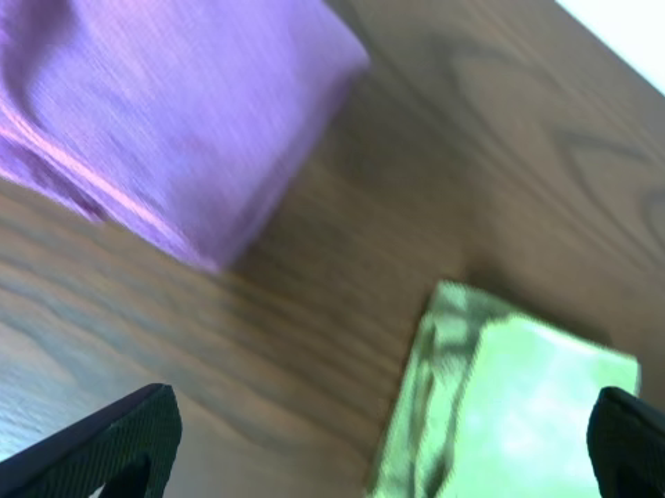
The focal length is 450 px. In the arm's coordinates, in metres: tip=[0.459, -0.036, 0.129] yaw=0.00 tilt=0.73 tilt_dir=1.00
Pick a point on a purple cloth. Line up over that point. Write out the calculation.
Purple cloth: pixel (157, 103)
Spot straight below the gripper: (254, 354)
Gap right in the image: about -0.050 m
Gap up in the image: about 0.099 m
Image right, in the arm's axes = (cos(yaw), sin(yaw)) = (cos(0.00), sin(0.00)) = (1.000, 0.000)
Image up, in the arm's axes = (-sin(yaw), cos(yaw)) = (0.000, 1.000)
Move = gap right * image right + gap up * image up = -0.050 * (1.000, 0.000) + 0.099 * (0.000, 1.000) = (-0.050, 0.099) m
Target = tip + move = (0.459, -0.036) + (-0.050, 0.099) = (0.409, 0.063) m
Distance to move = sqrt((-0.050)^2 + 0.099^2) = 0.111 m
Lined up before moving (within 0.02 m)? 0.111 >= 0.02, so no
